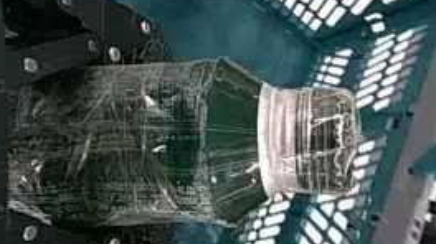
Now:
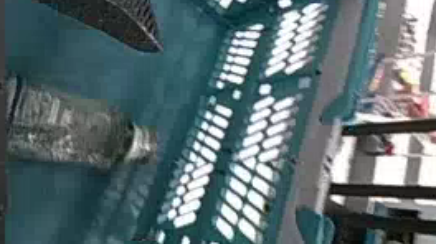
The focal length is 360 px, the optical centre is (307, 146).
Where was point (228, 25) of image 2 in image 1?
[317, 47]
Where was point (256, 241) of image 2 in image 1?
out of view
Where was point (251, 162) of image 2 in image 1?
[329, 208]
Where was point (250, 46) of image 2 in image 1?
[337, 74]
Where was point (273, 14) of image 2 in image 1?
[365, 38]
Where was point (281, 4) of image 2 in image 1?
[374, 28]
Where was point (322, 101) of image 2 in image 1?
[413, 150]
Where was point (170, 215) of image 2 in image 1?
out of view
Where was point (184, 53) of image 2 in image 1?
[270, 79]
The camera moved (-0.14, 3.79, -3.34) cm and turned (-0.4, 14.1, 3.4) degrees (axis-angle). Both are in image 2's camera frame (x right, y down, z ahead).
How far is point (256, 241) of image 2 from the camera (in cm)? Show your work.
Match in image 1: out of view, so can't triangulate
Estimated depth ≈ 30.0 cm
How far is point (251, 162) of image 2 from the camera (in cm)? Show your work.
Match in image 1: (329, 208)
Lens distortion: small
With the camera's turn undone = (329, 208) rotated by (0.4, -14.1, -3.4) degrees = (243, 207)
Disparity in y = 207 - 162 = 45 px
Pixels from centre = 207 - 146 = 61 px
Depth = (focal length · move down - pixels from centre · move ahead) / disparity = (360 · 3.79 - 61 · (-3.34)) / 45 = (1364.4 - (-203.74)) / 45 = 1568.14 / 45 = 34.8 cm
